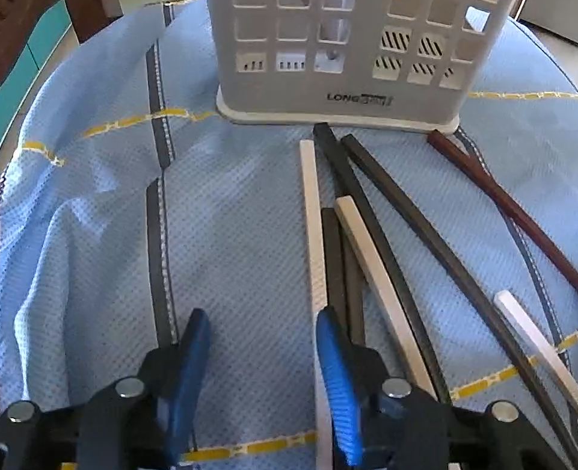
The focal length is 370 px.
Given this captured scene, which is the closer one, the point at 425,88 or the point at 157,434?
the point at 157,434

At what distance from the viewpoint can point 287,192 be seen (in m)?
0.162

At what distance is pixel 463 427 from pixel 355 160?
13.7cm

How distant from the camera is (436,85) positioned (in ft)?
0.559

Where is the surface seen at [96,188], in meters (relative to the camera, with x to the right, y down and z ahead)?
(-0.088, -0.021, 0.153)

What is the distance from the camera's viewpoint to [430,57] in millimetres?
156

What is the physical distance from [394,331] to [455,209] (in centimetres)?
7.4

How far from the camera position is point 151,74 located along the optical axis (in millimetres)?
191

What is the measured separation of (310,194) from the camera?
161 mm

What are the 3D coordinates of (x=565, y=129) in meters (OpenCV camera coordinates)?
(0.202, -0.074, 0.207)

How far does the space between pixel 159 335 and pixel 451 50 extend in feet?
0.590

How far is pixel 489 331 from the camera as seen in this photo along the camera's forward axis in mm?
142

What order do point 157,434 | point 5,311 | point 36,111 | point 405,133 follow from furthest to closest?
point 405,133 → point 36,111 → point 5,311 → point 157,434

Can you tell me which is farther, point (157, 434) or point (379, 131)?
point (379, 131)

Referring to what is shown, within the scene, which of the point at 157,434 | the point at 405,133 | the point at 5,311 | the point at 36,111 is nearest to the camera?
the point at 157,434

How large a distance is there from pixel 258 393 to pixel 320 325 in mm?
34

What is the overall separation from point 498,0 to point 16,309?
247mm

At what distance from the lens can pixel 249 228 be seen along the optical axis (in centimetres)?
15.1

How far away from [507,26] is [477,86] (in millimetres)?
139

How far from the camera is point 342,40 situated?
5.88 inches

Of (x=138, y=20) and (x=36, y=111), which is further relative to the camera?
(x=138, y=20)

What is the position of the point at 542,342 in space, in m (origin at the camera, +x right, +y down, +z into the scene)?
(0.118, 0.049, 0.137)

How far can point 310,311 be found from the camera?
13.8cm
